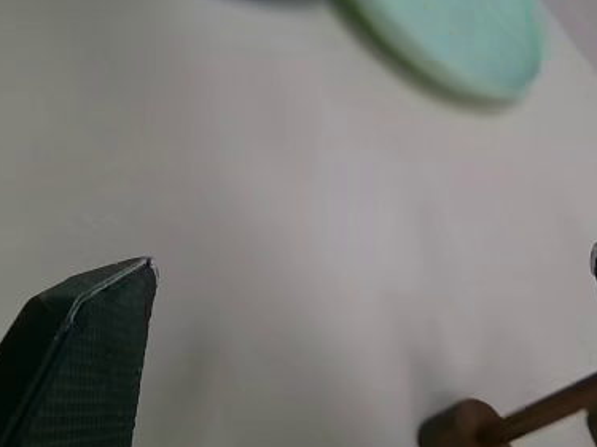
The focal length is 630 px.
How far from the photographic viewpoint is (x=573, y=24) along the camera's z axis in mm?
526

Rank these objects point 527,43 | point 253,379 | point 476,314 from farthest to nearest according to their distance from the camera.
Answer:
point 527,43 → point 476,314 → point 253,379

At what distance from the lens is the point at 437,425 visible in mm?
200

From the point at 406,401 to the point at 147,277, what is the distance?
13.6 centimetres

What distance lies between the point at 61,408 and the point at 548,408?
147mm

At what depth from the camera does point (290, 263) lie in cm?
21.4

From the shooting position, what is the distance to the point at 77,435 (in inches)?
2.80

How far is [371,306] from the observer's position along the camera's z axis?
0.731ft

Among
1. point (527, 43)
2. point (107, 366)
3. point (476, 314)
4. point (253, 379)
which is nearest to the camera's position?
point (107, 366)

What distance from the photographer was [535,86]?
0.403 m

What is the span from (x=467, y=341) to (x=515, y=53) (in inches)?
8.75

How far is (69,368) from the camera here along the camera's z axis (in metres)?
0.070

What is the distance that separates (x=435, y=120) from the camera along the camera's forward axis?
31.2 centimetres

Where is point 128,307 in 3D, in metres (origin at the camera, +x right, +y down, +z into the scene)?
(-0.024, 0.012, 0.089)

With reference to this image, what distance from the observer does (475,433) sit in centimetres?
19.3

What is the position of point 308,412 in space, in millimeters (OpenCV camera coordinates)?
(3, 56, 186)

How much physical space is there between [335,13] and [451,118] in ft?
0.257

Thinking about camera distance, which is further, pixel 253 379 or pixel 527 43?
pixel 527 43

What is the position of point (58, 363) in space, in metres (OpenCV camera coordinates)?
(-0.026, 0.015, 0.068)

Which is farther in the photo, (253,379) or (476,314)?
(476,314)

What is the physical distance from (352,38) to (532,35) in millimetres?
166

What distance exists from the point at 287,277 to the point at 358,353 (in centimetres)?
3.5
